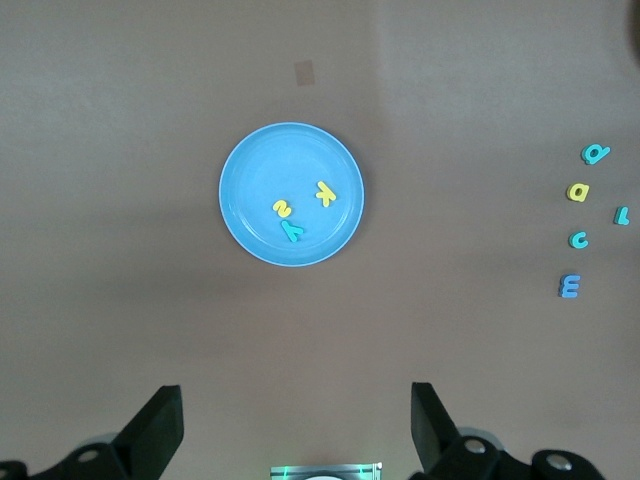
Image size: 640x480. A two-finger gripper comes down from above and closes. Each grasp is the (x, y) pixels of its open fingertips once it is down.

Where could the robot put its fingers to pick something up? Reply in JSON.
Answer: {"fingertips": [[308, 194], [368, 190]]}

